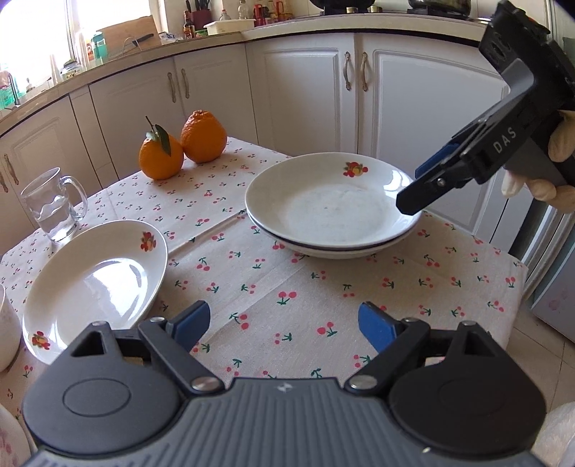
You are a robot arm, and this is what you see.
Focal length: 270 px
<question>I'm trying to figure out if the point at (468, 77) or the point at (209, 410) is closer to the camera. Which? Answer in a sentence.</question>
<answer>Weighing the point at (468, 77) against the point at (209, 410) for camera distance, the nearer is the point at (209, 410).</answer>
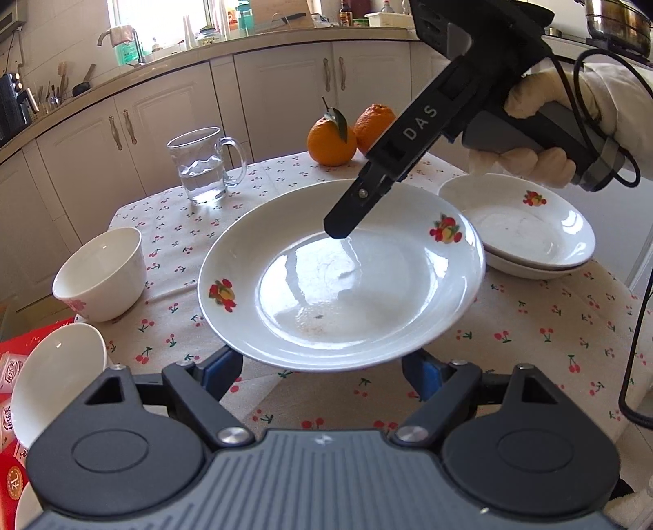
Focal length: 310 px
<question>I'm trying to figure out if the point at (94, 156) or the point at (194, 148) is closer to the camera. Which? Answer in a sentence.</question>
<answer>Weighing the point at (94, 156) against the point at (194, 148) for camera distance, the nearer is the point at (194, 148).</answer>
